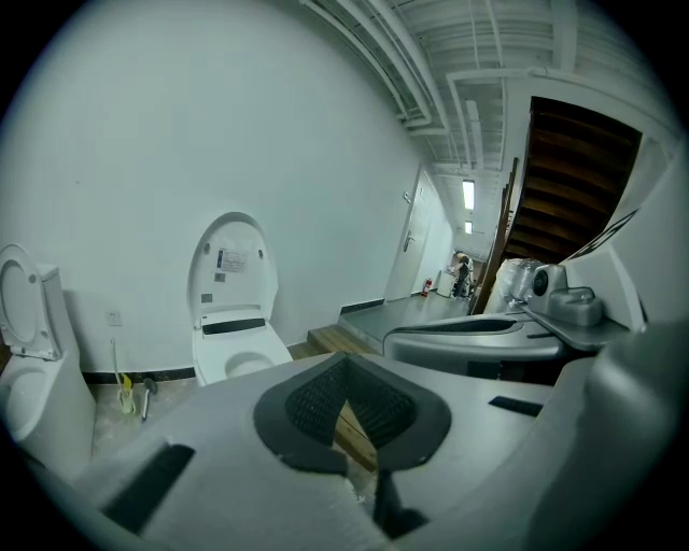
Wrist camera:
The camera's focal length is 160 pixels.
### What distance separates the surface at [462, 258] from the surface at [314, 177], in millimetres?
4298 mm or so.

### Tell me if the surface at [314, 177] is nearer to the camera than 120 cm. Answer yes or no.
Yes.

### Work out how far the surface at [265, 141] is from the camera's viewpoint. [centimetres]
The surface at [265, 141] sits about 65.8 cm away.

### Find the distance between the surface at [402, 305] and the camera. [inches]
Estimated at 92.9 in.

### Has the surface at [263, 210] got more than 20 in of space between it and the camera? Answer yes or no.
Yes.

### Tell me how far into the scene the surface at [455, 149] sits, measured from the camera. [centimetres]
Roughly 167.0 cm from the viewpoint.

